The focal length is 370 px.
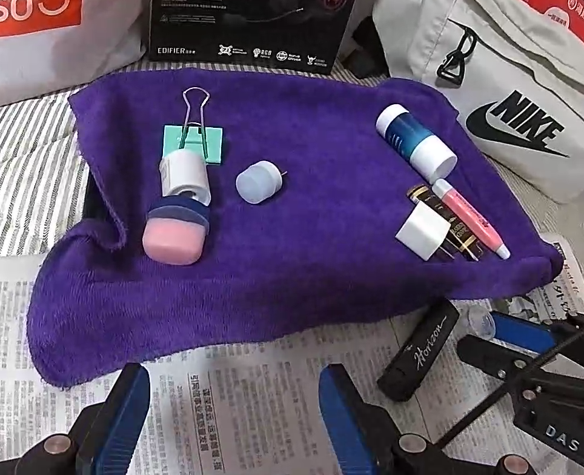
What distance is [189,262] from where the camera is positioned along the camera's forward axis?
19.8 centimetres

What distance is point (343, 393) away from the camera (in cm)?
9.8

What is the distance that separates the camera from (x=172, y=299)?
0.155 metres

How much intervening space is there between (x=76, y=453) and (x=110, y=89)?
0.860 feet

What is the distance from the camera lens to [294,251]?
22.8cm

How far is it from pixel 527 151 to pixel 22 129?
52.5cm

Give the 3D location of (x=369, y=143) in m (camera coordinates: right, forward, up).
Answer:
(0.072, 0.329, 0.086)

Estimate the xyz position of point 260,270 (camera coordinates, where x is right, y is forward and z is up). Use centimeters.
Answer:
(-1.8, 21.3, -1.9)

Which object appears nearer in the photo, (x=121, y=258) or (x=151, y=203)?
(x=121, y=258)

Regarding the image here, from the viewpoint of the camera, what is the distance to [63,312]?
0.449 feet

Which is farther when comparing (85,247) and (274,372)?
(274,372)

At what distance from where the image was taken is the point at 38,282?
142 mm

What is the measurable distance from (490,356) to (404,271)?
7.6cm

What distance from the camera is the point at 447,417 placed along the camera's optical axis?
18.9cm

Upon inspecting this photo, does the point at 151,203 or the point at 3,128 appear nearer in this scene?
the point at 151,203

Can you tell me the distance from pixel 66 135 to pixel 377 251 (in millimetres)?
256

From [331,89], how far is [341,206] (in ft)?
0.426

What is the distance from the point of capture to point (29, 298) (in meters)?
0.163

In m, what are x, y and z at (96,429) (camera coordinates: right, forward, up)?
(-0.046, 0.072, -0.046)

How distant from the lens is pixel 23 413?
0.418 feet

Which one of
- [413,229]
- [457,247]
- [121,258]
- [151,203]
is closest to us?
[121,258]

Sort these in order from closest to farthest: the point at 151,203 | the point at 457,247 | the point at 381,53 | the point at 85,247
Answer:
the point at 85,247, the point at 151,203, the point at 457,247, the point at 381,53

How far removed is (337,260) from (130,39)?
0.984ft
